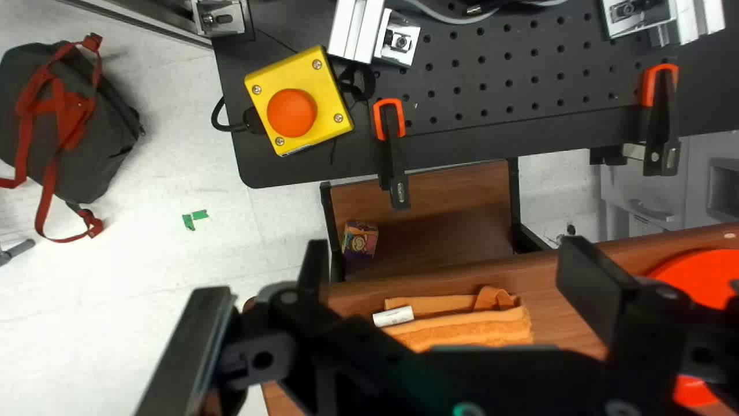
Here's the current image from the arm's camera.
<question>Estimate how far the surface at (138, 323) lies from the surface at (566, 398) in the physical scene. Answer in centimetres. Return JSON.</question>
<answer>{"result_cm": 142.6}</answer>
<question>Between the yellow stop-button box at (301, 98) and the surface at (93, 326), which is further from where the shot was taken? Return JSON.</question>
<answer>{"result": "surface at (93, 326)"}</answer>
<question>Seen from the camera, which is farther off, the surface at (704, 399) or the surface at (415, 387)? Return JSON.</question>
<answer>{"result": "surface at (704, 399)"}</answer>
